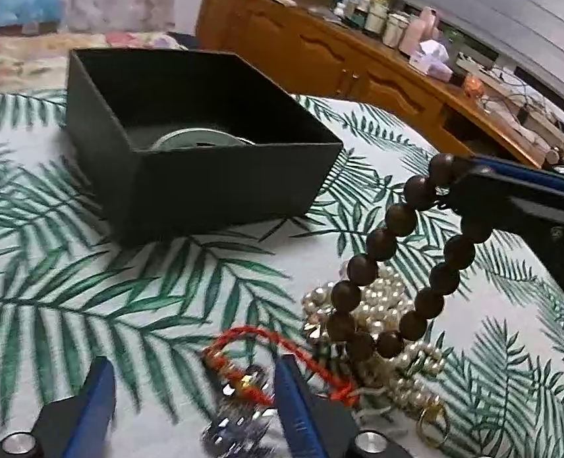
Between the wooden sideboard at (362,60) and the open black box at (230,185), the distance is 141.6cm.
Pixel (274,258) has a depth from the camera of 22.2cm.
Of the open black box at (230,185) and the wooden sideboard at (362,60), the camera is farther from the wooden sideboard.
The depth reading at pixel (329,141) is 23.8cm.
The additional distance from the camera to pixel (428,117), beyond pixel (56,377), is 115.4cm.
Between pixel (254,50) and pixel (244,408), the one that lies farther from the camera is pixel (254,50).
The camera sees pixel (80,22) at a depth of 166.2cm.
